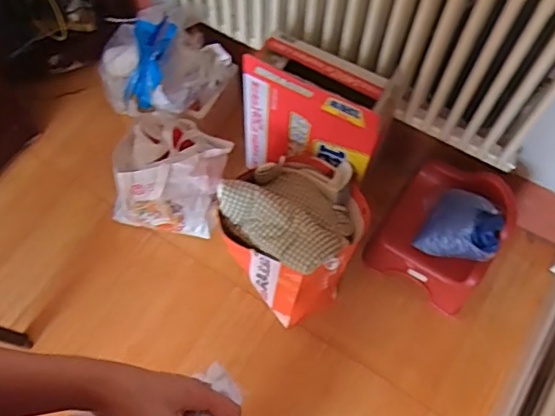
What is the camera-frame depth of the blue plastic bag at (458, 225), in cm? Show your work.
Edges: (412, 239), (502, 239)
Actual size across the view ≈ 22.0 cm
Apparent size = 502 - 412 = 90 px
Focal length ≈ 530 px
Distance = focal length * actual size / apparent size = 530 * 22.0 / 90 = 129.6 cm
